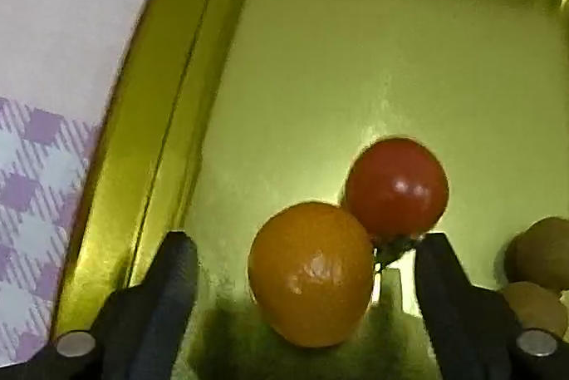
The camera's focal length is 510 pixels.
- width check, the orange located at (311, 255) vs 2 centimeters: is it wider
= yes
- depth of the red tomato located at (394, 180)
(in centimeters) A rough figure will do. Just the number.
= 14
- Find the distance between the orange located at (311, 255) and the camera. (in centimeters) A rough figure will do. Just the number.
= 13
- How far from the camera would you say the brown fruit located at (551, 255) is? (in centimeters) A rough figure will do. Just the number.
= 14
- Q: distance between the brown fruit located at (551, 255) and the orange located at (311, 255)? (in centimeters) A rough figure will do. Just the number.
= 7
